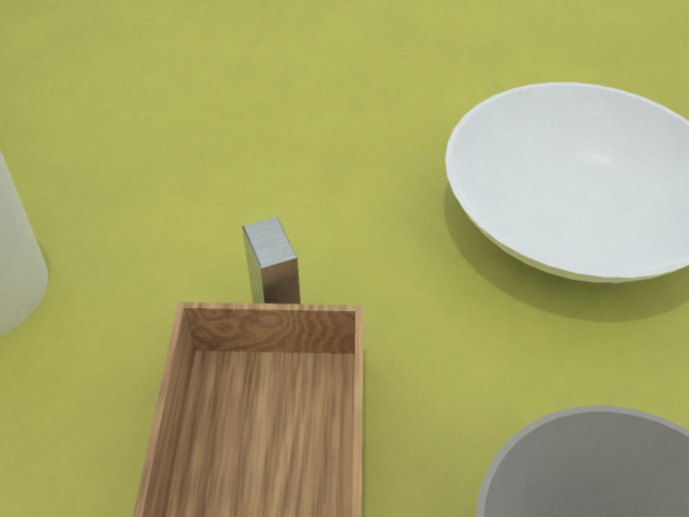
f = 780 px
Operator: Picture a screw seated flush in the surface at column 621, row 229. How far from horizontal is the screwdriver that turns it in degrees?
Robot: 90°
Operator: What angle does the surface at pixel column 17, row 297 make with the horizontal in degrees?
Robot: 88°
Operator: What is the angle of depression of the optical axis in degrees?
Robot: 49°
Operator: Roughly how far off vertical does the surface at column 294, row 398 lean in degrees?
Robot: 90°
